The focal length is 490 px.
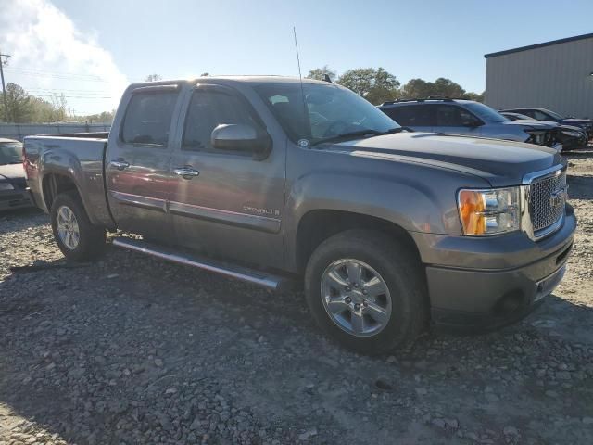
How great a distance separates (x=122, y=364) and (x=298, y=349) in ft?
3.94

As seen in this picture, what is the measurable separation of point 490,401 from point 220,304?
7.70 feet

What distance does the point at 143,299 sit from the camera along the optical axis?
14.6ft

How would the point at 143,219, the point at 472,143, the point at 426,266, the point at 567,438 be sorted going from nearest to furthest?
1. the point at 567,438
2. the point at 426,266
3. the point at 472,143
4. the point at 143,219

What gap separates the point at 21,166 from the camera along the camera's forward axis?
9.20 metres

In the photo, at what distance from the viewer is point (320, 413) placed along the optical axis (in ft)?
8.89

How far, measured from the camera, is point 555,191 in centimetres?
328

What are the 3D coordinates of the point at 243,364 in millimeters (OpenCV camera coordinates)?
(-354, 945, 3248)

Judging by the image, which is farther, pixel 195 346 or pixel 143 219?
pixel 143 219

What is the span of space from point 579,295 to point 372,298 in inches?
85.1

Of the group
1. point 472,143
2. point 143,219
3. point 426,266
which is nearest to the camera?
point 426,266

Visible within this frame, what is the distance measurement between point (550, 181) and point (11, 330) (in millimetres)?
4168

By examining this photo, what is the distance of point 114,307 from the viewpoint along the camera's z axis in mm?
4293

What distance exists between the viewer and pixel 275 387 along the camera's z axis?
2.97 metres

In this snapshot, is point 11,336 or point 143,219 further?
point 143,219

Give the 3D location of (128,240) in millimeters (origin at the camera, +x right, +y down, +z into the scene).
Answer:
(-1689, 181, 4910)

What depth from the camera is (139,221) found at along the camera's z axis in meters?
4.67

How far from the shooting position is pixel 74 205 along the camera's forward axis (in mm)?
5375

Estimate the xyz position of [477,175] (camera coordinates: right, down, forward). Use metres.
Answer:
(1.03, -0.27, 2.77)

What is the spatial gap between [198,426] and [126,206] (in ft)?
8.81

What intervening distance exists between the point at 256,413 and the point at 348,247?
3.74ft

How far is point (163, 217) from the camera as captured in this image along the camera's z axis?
14.3 feet

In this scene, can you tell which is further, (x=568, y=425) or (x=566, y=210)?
(x=566, y=210)
